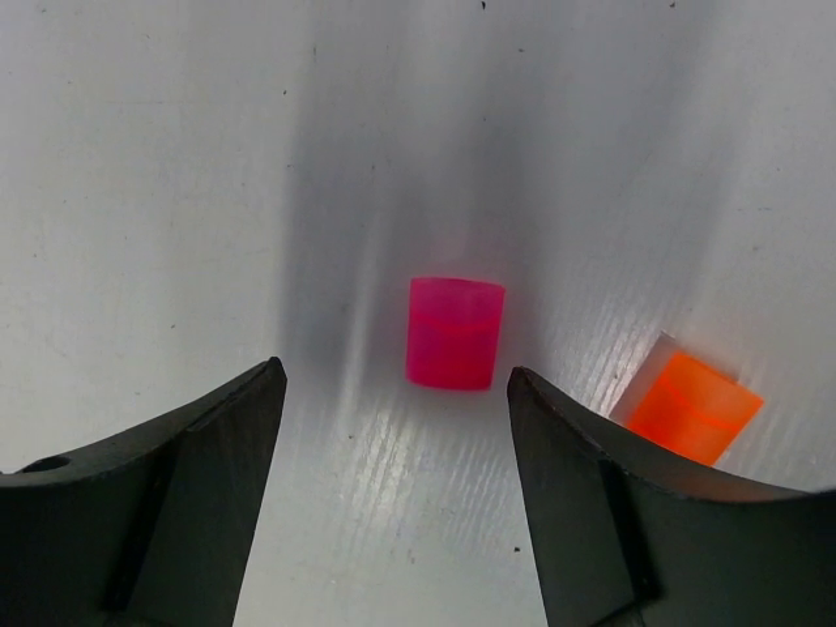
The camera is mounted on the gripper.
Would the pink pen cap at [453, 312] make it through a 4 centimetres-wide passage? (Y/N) Y.
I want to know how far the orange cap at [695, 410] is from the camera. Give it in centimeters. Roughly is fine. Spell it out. Fourteen centimetres.
